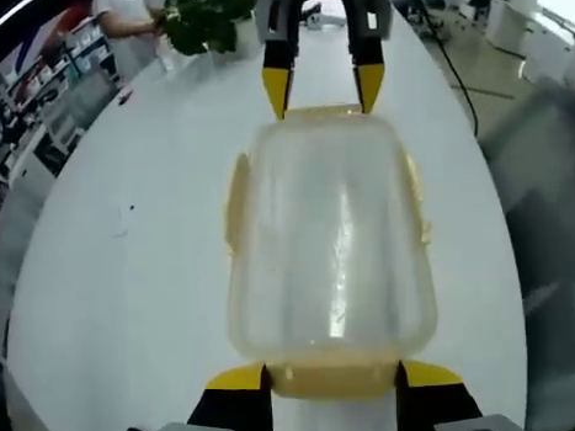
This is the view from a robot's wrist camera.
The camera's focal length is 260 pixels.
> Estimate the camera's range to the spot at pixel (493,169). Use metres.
Approx. 0.320 m.
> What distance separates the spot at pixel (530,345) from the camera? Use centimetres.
Approx. 17.5 cm.
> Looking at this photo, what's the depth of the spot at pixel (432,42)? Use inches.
Approx. 88.9 in.
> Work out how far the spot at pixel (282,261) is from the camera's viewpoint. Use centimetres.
Approx. 20.0 cm.
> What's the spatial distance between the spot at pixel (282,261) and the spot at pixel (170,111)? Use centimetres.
Approx. 57.3 cm.
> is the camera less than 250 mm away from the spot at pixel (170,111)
Nope.
